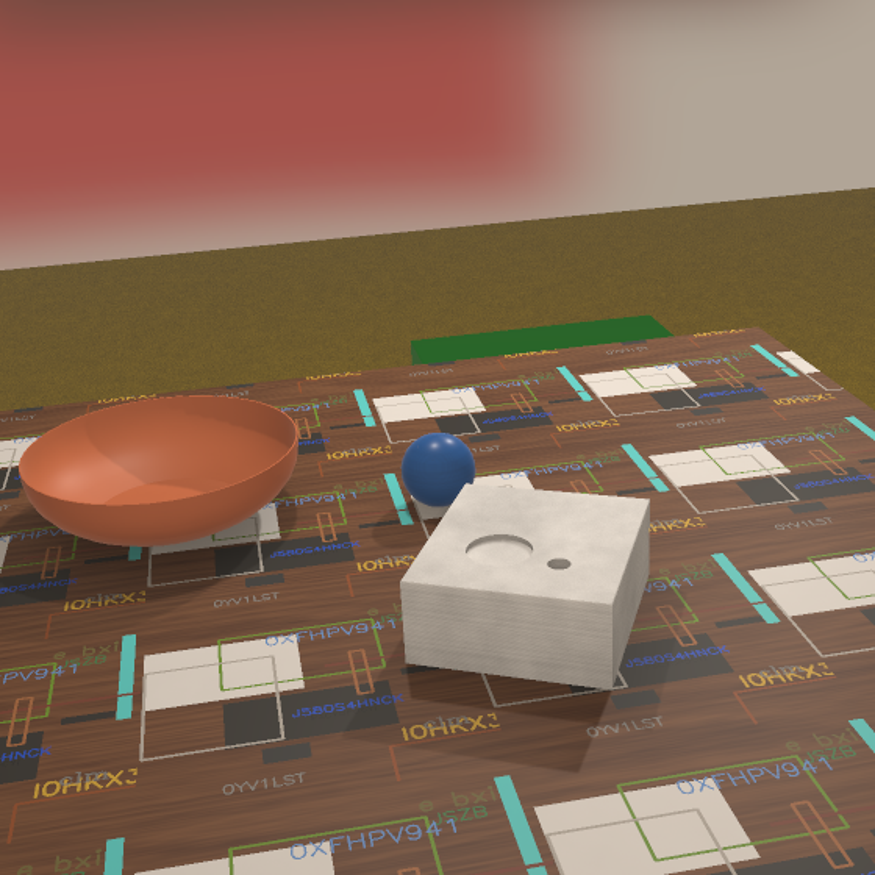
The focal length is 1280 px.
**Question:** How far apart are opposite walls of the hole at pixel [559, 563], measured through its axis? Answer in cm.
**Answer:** about 1.4 cm

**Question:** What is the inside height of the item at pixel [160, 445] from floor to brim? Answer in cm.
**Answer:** about 5.4 cm

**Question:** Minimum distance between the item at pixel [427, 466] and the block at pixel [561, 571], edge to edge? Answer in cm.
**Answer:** about 6.2 cm

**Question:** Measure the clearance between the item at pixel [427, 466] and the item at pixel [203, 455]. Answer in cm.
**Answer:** about 7.9 cm

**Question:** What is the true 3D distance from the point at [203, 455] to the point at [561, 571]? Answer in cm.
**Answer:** about 39.8 cm

